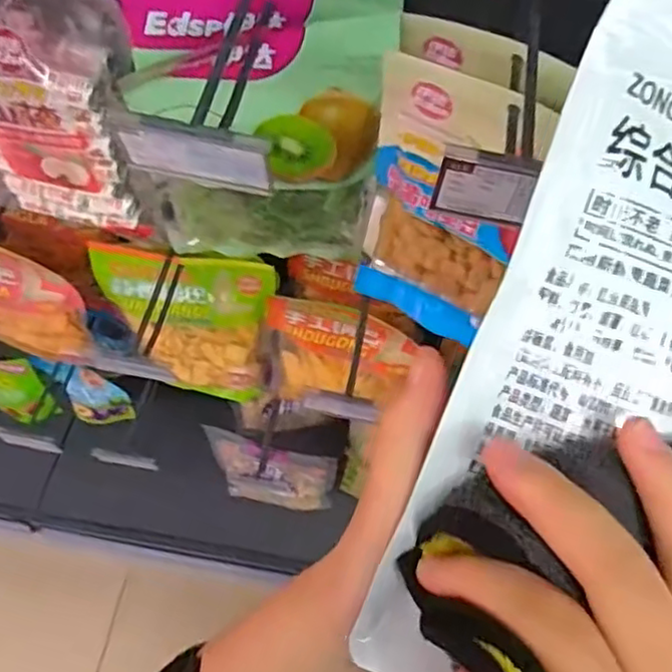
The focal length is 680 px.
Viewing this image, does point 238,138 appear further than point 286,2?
No

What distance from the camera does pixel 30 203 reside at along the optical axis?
0.586 meters

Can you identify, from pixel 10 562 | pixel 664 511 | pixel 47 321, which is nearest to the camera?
pixel 664 511

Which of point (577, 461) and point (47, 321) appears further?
point (47, 321)

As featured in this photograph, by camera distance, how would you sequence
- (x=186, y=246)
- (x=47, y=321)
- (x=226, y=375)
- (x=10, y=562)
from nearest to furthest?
(x=186, y=246) → (x=47, y=321) → (x=226, y=375) → (x=10, y=562)

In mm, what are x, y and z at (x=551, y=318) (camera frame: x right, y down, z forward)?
(62, -5, 195)

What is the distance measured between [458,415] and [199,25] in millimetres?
360

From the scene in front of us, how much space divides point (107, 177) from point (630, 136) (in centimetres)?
43.8

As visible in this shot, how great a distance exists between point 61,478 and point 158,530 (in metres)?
0.217

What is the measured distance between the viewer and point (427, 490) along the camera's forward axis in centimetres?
19.9

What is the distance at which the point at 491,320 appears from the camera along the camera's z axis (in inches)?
7.50

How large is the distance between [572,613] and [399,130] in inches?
14.52

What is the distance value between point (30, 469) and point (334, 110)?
1.819 metres

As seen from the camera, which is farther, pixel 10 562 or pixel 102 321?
pixel 10 562

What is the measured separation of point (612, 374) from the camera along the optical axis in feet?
0.641

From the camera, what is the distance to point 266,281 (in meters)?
0.710

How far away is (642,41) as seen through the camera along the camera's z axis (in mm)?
183

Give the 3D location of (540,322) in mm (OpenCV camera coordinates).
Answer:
(59, -4, 195)

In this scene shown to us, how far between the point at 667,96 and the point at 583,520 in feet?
0.395

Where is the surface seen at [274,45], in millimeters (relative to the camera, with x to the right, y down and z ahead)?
(-39, -183, 433)

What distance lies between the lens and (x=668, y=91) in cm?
19.1

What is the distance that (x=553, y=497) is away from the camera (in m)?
0.174

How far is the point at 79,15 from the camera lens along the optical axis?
436 mm
